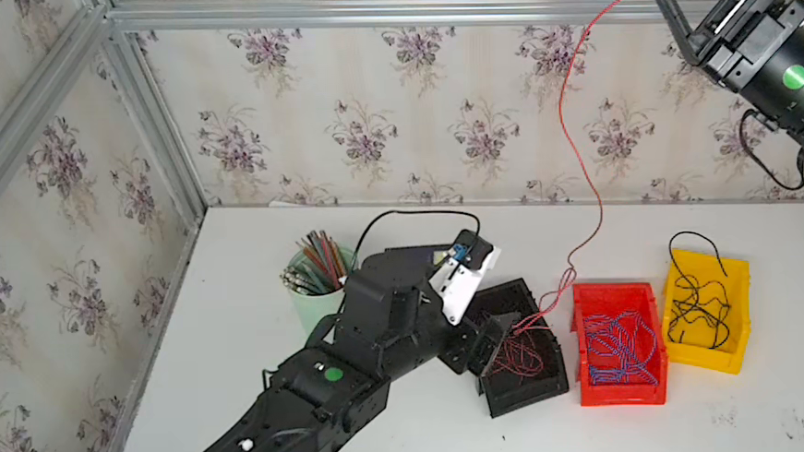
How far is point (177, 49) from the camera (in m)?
1.046
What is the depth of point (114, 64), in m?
0.999
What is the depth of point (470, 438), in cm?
94.6
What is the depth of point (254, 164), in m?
1.209
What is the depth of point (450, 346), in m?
0.698
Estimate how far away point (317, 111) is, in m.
1.130
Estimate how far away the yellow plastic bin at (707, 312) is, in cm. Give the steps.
True span ≈ 18.1 cm
Opposite edges: (707, 255), (707, 369)
Span in pixels = 369 − 255 = 114 px
Focal length ≈ 670 px
Depth = focal length × true span ÷ span in pixels = 670 × 18.1 ÷ 114 = 106.4 cm
